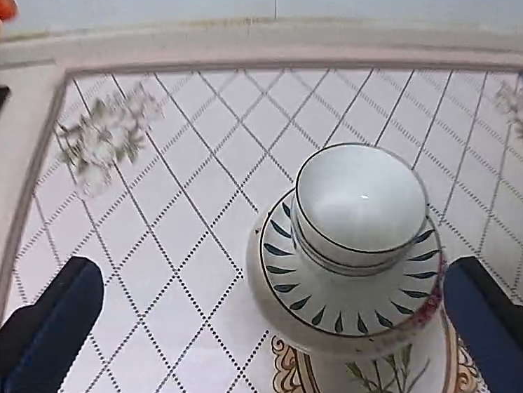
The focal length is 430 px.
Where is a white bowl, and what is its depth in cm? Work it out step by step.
Position in the image: (359, 198)
Endpoints: (295, 205), (425, 214)
Span in pixels = √((425 - 295)² + (214 - 205)²) = 130 px
Real span ≈ 10.9 cm
Distance = focal length · real span / span in pixels = 430 · 10.9 / 130 = 36.1 cm
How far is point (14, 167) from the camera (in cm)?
50.1
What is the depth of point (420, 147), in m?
0.528
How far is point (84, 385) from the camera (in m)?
0.335
